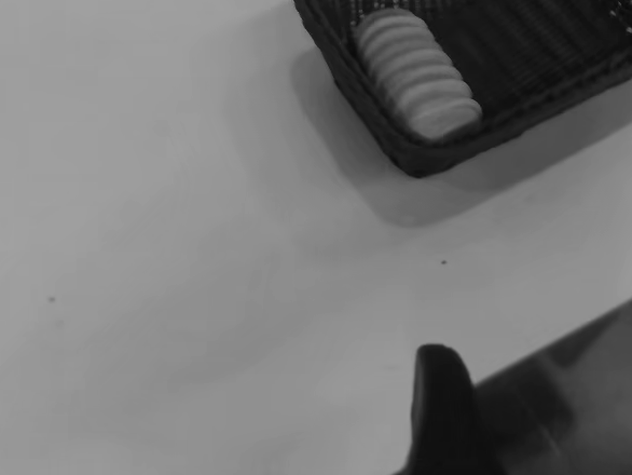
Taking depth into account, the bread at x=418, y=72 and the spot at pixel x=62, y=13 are 0.351 metres apart.
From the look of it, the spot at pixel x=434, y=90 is 0.484 metres from the camera.
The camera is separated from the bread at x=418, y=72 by 0.496 metres.
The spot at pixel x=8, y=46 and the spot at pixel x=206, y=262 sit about 0.294 metres from each other.
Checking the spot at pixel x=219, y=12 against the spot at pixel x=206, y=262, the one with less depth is the spot at pixel x=206, y=262.
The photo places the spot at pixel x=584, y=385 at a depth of 1.273 metres.
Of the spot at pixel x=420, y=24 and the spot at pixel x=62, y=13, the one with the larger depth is the spot at pixel x=62, y=13.
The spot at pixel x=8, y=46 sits 0.612 metres from the camera.
